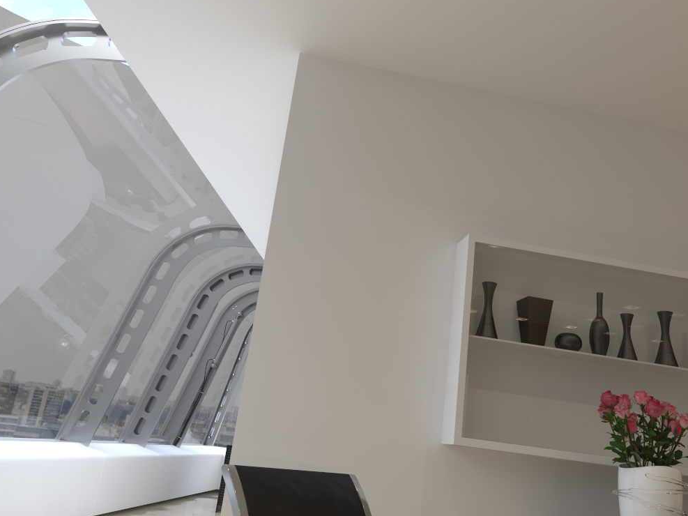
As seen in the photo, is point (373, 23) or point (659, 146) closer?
point (373, 23)

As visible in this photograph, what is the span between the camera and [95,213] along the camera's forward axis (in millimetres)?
5563

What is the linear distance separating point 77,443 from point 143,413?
1.65m

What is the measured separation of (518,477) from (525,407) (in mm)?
338

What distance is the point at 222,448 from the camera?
11.0 m

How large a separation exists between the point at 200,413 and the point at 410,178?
854cm

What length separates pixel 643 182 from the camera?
321cm

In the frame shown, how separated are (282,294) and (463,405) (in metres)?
0.92

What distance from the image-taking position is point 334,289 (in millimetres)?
2808

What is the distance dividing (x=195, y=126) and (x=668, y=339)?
300cm

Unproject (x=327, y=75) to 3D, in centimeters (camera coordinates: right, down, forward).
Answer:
(-8, -91, 310)

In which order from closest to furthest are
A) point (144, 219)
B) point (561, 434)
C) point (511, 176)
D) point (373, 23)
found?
point (561, 434), point (373, 23), point (511, 176), point (144, 219)

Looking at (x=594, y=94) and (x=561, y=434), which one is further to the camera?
(x=594, y=94)

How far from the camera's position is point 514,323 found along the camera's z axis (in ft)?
8.90

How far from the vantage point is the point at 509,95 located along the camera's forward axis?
10.6 feet

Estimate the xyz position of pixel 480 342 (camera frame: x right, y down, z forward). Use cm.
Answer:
(59, 36, 267)

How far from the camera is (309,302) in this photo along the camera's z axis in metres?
2.78

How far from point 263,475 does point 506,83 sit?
2.23m

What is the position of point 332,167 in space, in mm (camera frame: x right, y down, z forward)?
(-53, -437, 2970)

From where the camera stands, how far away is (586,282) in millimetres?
2820

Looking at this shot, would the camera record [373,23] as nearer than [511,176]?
Yes

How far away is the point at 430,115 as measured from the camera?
312 centimetres

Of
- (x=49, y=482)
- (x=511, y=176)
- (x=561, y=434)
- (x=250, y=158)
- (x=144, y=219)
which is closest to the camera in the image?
(x=561, y=434)
